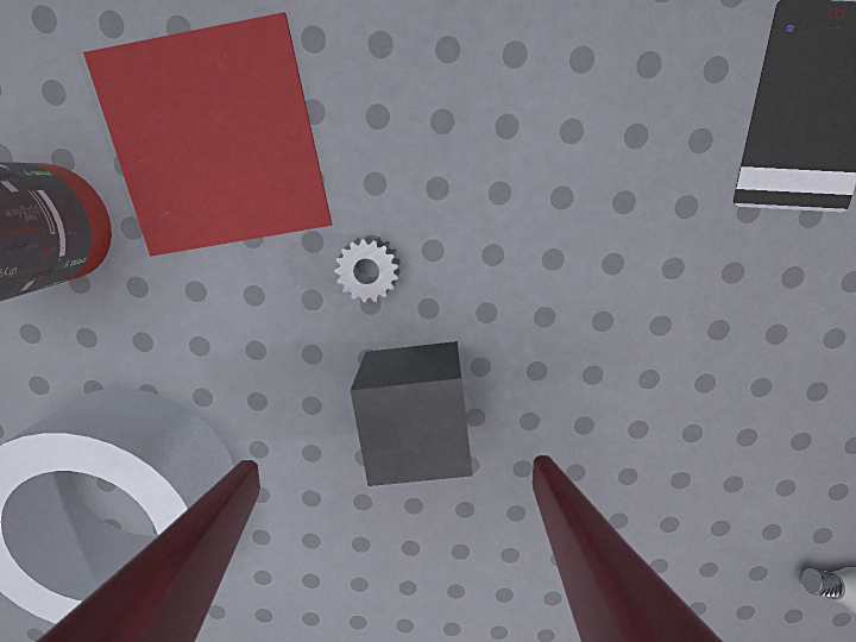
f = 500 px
**Question:** How far forward must the end effector still travel before its fingertips come level with the cube @ [411, 414]? Answer in meters.
**Answer:** 0.034

**Question:** Would a 0.02 m advance of the TCP along its approach vector fall short of the roll of tape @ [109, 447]?
**Answer:** yes

**Question:** offset fingertips→the gear, gripper frame, all three axes
Answer in meters.
**Answer:** left by 0.018, then up by 0.060, then forward by 0.070

**Question:** Looking at the wrist camera feed, what's the up/down separation between the cube @ [411, 414] and the gripper's pointing line? Answer in meters.
**Answer:** up by 0.008

**Question:** Where's the tile @ [212, 134] relative to the claw, left or right?
**Answer:** left

**Question:** how far left-right is the cube @ [411, 414] relative to the hand
Answer in meters.
**Answer:** right by 0.005

**Question:** How far forward must the end effector still travel before its fingertips come level with the tile @ [212, 134]? Answer in meters.
**Answer:** 0.080

